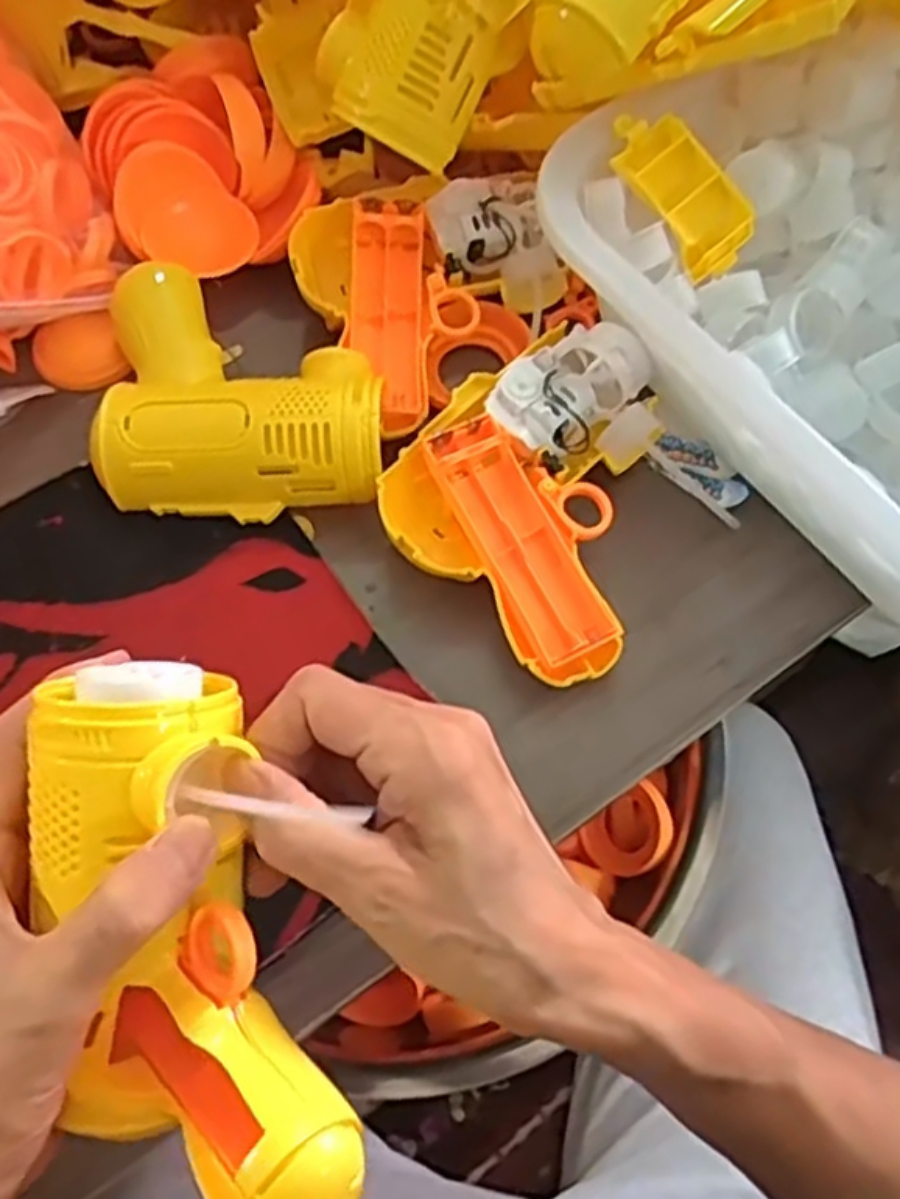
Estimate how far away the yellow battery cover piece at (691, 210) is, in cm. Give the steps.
Edge pixels: (620, 117), (727, 271)
True size ~ 8.0 cm
Size in pixels = sqrt((727 - 620)**2 + (271 - 117)**2) = 188 px
Focal length ~ 960 px
Depth = focal length * true size / size in pixels = 960 * 8.0 / 188 = 40.9 cm
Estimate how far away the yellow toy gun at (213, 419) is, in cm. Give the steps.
Edge pixels: (91, 423), (380, 421)
True size ~ 13.0 cm
Size in pixels = sqrt((380 - 91)**2 + (423 - 421)**2) = 289 px
Depth = focal length * true size / size in pixels = 960 * 13.0 / 289 = 43.2 cm
